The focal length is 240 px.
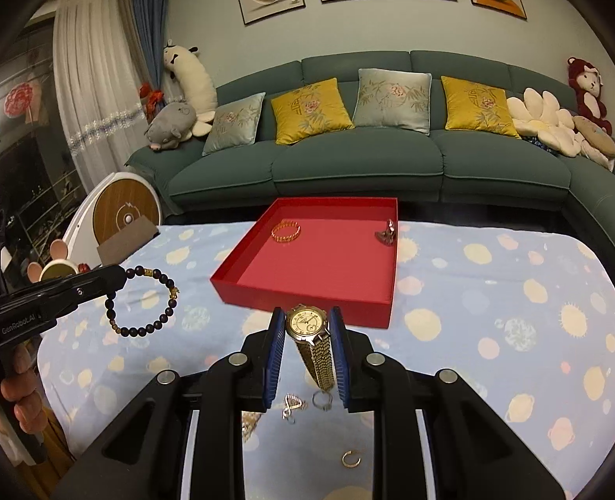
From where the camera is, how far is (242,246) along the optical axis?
1.256ft

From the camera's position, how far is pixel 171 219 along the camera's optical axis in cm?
158.6

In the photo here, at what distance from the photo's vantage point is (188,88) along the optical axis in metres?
1.45

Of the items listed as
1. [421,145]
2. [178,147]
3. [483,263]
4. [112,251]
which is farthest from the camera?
[178,147]

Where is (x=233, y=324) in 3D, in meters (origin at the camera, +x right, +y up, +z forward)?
(-0.102, -0.102, 0.309)

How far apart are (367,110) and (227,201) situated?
2.895ft

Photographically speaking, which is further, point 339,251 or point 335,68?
point 335,68

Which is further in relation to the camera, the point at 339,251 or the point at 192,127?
the point at 192,127

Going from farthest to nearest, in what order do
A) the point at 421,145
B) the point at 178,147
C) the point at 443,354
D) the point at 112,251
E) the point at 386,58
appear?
1. the point at 178,147
2. the point at 386,58
3. the point at 421,145
4. the point at 112,251
5. the point at 443,354

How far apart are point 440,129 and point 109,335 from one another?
1504mm

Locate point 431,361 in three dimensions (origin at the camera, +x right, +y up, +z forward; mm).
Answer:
(133, -119, 213)

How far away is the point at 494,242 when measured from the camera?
0.32m

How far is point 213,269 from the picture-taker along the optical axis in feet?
1.37

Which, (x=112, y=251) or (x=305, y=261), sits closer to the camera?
(x=305, y=261)

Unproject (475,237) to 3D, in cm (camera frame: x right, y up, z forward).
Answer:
(29.2, 2.3, 34.7)

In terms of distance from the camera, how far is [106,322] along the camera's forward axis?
343mm

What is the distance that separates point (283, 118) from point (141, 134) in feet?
3.54

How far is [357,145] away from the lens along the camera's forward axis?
0.92 metres

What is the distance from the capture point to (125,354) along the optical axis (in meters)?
0.28

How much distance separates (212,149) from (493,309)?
158.9cm

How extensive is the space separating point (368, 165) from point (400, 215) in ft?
1.33

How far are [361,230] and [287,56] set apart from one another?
158.9 centimetres

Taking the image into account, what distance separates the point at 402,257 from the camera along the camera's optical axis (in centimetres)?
34.9
